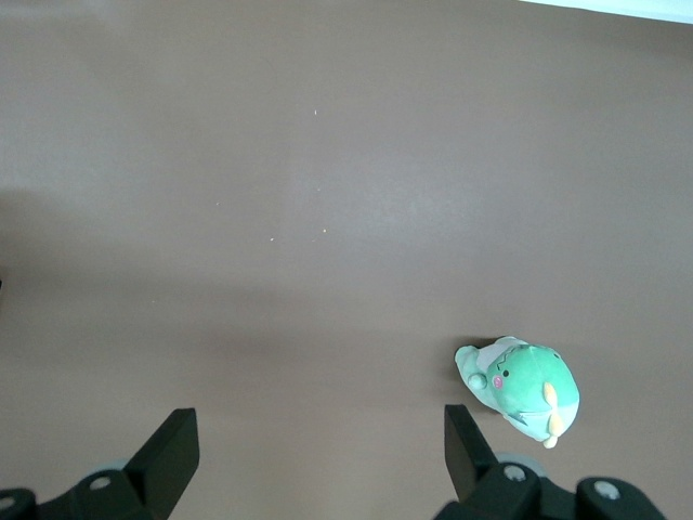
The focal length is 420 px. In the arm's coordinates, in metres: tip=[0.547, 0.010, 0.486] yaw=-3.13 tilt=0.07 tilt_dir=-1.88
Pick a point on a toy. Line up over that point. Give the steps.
Toy: at (518, 378)
Spot straight below the gripper: (332, 285)
Offset right in the picture ≈ 0.221 m
Offset up in the picture ≈ -0.099 m
Picture right, in the arm's axes = (cos(yaw), sin(yaw)) = (cos(-3.13), sin(-3.13)) = (-1.000, -0.012)
Picture up, in the arm's axes = (-sin(yaw), cos(yaw)) = (0.012, -1.000)
Move = offset right * picture right + offset up * picture up = 0.221 * (-1.000, -0.012) + (-0.099) * (0.012, -1.000) = (-0.222, 0.096) m
Goal = tip + move = (0.547, 0.010) + (-0.222, 0.096) = (0.325, 0.106) m
Distance to move = sqrt((-0.222)^2 + 0.096^2) = 0.242 m
Lined up before moving (within 0.02 m)? 0.242 >= 0.02, so no
